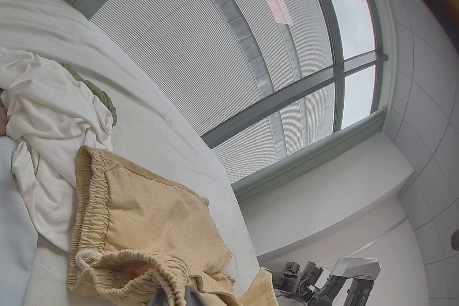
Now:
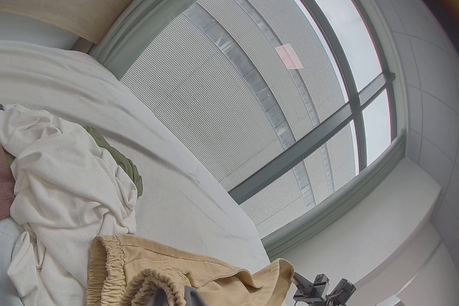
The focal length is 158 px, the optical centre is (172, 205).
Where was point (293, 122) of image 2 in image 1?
[276, 76]
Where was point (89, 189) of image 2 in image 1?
[73, 108]
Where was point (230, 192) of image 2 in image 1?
[202, 136]
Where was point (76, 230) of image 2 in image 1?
[64, 140]
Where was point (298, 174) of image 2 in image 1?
[274, 128]
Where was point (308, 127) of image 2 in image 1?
[289, 81]
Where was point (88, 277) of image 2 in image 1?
[77, 179]
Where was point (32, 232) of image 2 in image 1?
[27, 143]
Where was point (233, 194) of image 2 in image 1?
[205, 138]
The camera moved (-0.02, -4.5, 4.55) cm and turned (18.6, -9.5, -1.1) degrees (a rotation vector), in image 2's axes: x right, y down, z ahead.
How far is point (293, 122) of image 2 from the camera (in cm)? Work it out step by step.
Same point in image 1: (276, 76)
Lens distortion: too large to triangulate
Depth ~ 101.5 cm
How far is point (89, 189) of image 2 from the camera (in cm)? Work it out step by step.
Same point in image 1: (73, 108)
Lens distortion: too large to triangulate
Depth ~ 15.9 cm
